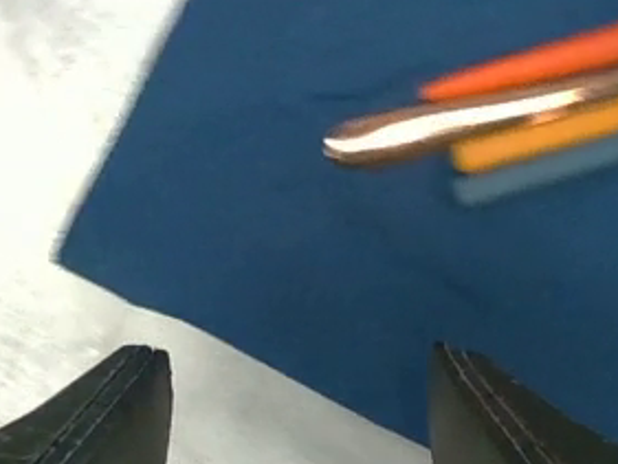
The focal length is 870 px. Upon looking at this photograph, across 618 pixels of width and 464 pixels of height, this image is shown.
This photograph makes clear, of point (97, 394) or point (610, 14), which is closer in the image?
point (97, 394)

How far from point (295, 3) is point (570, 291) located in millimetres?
91

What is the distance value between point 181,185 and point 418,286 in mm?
60

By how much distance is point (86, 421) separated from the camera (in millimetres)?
103

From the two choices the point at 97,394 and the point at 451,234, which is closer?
the point at 97,394

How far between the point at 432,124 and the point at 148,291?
0.252ft

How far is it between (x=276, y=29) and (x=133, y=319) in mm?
76

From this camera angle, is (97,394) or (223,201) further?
(223,201)

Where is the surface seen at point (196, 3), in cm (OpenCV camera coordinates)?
(-2.5, -5.2, 19.7)

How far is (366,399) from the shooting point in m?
0.207

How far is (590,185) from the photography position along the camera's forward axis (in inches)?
7.73

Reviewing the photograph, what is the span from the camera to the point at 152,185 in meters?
0.203

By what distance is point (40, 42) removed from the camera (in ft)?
0.658

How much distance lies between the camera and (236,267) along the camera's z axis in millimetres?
204

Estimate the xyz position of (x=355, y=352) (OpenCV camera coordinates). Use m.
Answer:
(0.011, 0.029, 0.205)

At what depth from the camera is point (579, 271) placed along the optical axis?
0.655ft

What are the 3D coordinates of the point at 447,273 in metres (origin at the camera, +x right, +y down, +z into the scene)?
(0.032, 0.010, 0.201)

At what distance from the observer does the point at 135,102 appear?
0.659 ft

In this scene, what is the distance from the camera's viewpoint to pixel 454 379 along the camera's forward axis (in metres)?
0.127

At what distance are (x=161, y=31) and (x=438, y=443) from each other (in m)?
0.113

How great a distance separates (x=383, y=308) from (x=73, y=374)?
77 millimetres
